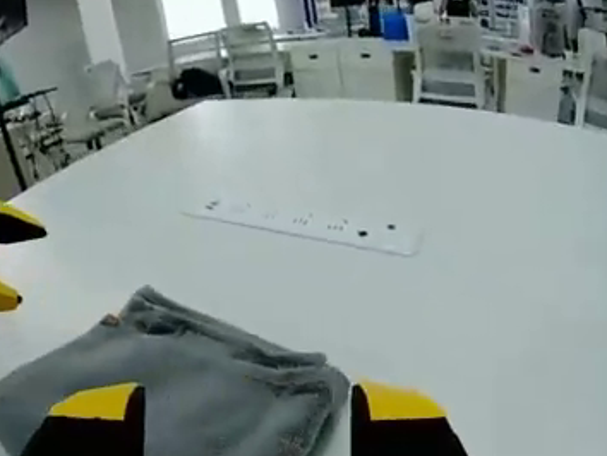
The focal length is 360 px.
Distance of pixel column 220, row 227 from the lens? A rough figure will do. 16 in
Is pixel column 395, row 117 out past 60 in from the camera? no
What is the distance between the camera and pixel column 432, row 369? A rough figure will do. 9 in
Depth to pixel column 74, row 405, please. A rough figure will do. 3 in
Work out how far pixel column 395, row 117 is from pixel column 30, row 42. A rough figure will do. 193 in
How much farther from the camera is pixel column 30, row 42 than pixel column 494, row 71? A rough figure will do. 44 in
